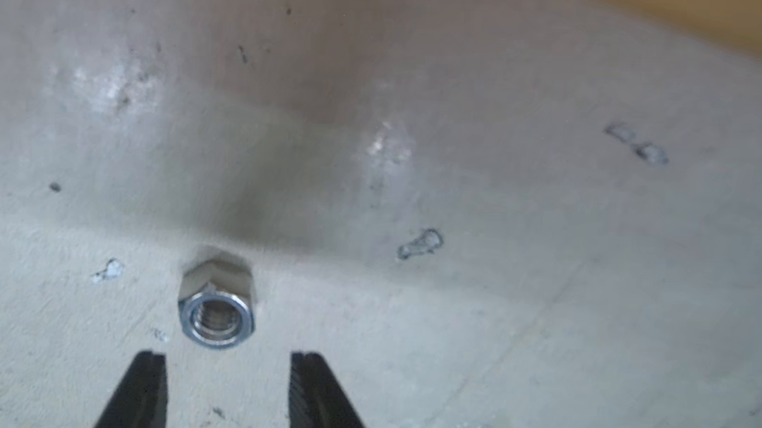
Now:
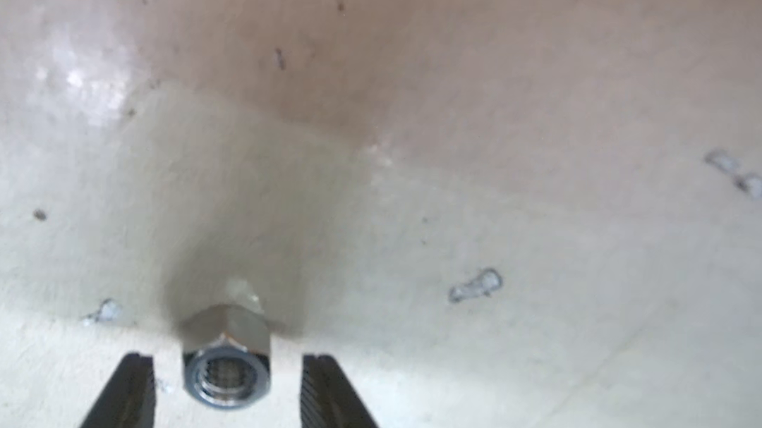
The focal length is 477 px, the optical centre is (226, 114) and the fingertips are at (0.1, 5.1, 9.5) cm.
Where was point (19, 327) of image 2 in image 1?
[40, 284]
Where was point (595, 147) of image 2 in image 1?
[510, 122]
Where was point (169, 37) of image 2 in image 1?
[153, 39]
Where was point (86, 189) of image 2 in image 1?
[91, 164]
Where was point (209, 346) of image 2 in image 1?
[199, 295]
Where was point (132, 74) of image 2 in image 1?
[125, 69]
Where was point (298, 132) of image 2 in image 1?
[261, 114]
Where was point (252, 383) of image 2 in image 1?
[238, 326]
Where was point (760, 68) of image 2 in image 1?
[640, 53]
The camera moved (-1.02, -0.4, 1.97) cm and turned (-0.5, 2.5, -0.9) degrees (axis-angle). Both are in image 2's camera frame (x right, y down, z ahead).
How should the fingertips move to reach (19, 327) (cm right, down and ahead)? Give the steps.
In image 1: (40, 284)
Lens distortion: small
Without the rotation = (40, 284) rotated by (0.5, -2.5, 0.9) degrees = (14, 279)
Parallax in y = 279 - 327 = -48 px
Pixels from centre = 279 - 114 = 165 px
Depth = (focal length * move down - pixels from centre * move ahead) / parallax = (477 * (-0.4) - 165 * 1.97) / (-48) = (-190.8 - 325.05) / (-48) = -515.85 / (-48) = 10.7 cm
Right of the camera ~ -4.7 cm
Down from the camera ~ 4.5 cm
Offset = (right, down, depth) - fingertips = (-4.7, 4.5, 10.7) - (0.1, 5.1, 9.5) = (-4.8, -0.6, 1.2) cm
Would closing now pinch that exact spot? maybe
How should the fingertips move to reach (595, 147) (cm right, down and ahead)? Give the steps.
In image 1: (510, 122)
Lens distortion: small
Without the rotation = (510, 122) rotated by (0.5, -2.5, 0.9) degrees = (482, 122)
Parallax in x = 482 - 595 = -113 px
Pixels from centre = 482 - 226 = 256 px
Depth = (focal length * move right - pixels from centre * move ahead) / parallax = (477 * (-1.02) - 256 * 1.97) / (-113) = (-486.54 - 504.32) / (-113) = -990.86 / (-113) = 8.8 cm
Right of the camera = (x - centre x) * depth / focal length = (595 - 226) * 8.8 / 477 = 6.8 cm
Down from the camera = (y - centre y) * depth / focal length = (147 - 114) * 8.8 / 477 = 0.6 cm
Offset = (right, down, depth) - fingertips = (6.8, 0.6, 8.8) - (0.1, 5.1, 9.5) = (6.7, -4.5, -0.7) cm
Would closing now pinch that exact spot? no
